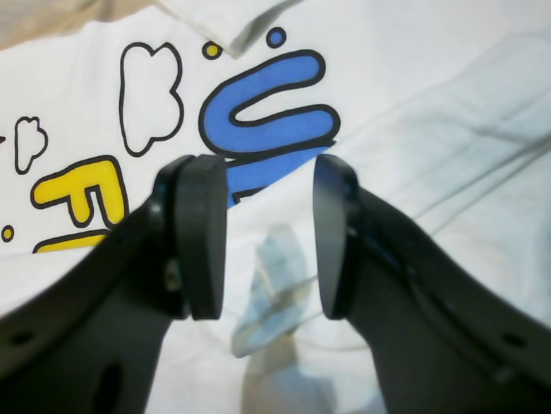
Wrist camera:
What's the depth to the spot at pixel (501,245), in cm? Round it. 16 centimeters
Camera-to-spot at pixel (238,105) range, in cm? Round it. 21 centimeters
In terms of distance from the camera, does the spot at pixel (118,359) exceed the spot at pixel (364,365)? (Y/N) N
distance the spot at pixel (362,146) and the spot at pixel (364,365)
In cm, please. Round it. 10 centimeters
